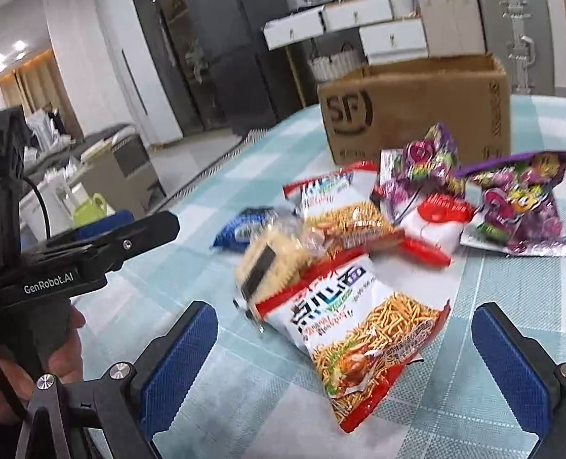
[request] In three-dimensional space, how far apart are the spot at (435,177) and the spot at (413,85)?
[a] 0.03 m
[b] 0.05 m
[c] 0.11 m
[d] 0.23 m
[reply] [c] 0.11 m
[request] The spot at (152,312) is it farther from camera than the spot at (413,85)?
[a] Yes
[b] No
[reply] [a] Yes
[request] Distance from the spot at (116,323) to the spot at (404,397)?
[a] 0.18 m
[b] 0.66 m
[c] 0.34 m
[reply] [c] 0.34 m
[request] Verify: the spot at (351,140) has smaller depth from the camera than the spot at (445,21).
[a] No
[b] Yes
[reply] [b] Yes
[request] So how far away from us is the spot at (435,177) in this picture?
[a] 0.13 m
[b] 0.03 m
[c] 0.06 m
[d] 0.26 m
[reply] [d] 0.26 m
